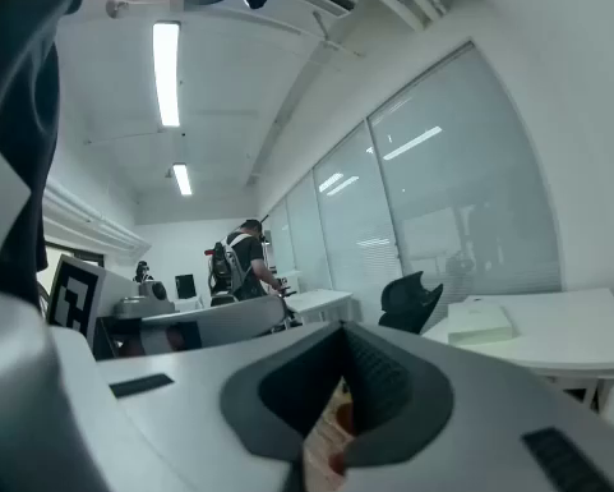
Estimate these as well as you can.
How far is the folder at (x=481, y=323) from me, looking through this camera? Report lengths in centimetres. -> 52.8
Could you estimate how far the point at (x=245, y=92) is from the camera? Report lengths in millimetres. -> 2179
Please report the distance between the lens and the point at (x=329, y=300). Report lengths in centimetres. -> 190.1
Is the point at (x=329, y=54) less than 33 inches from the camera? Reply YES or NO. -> NO.
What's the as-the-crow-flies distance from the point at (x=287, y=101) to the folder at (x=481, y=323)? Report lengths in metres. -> 3.311
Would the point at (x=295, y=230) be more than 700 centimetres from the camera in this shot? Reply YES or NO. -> NO.
